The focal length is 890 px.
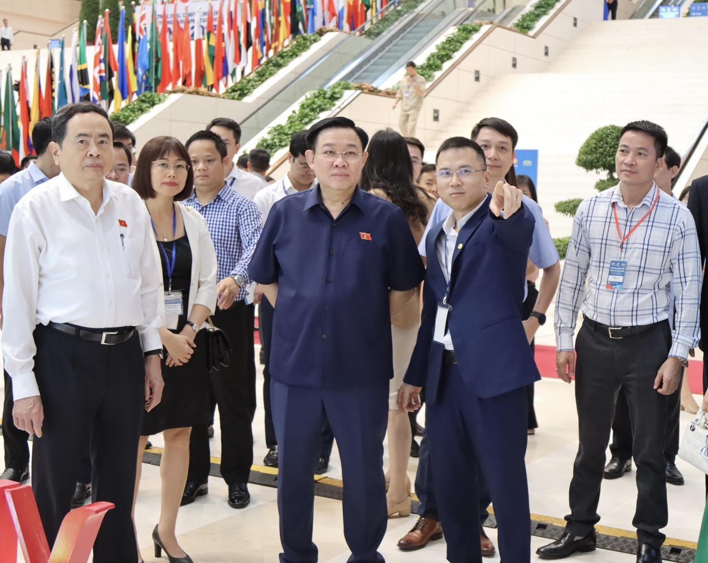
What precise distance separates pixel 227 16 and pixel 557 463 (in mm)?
15874

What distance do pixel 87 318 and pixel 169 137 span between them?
1.24 meters

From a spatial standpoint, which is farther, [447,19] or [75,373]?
[447,19]

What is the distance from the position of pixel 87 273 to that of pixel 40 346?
0.30 metres

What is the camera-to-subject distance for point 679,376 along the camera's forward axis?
11.9 feet

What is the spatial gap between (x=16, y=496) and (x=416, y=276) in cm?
165

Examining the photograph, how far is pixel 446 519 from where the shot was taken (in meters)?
3.41

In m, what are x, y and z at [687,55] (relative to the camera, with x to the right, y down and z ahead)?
(7.11, -4.82, 18.91)

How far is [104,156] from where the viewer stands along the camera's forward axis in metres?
3.10

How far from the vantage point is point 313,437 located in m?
3.42

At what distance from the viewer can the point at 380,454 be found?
11.4 ft

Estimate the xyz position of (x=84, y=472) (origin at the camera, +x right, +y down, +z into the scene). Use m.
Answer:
(-1.41, 0.99, 4.62)

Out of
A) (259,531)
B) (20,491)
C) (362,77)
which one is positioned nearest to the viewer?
(20,491)

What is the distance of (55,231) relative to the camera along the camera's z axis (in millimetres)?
2990

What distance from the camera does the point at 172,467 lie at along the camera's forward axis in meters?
3.82

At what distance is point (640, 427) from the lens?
3.72 m

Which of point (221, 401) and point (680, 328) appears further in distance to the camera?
point (221, 401)

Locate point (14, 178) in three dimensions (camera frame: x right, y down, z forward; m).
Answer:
(-1.80, -0.55, 4.71)

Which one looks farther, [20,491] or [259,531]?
[259,531]

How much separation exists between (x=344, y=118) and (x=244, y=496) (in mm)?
2061

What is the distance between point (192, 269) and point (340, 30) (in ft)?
61.1

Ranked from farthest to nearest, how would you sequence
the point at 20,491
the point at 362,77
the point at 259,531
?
the point at 362,77
the point at 259,531
the point at 20,491

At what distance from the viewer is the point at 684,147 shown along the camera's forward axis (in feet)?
47.2
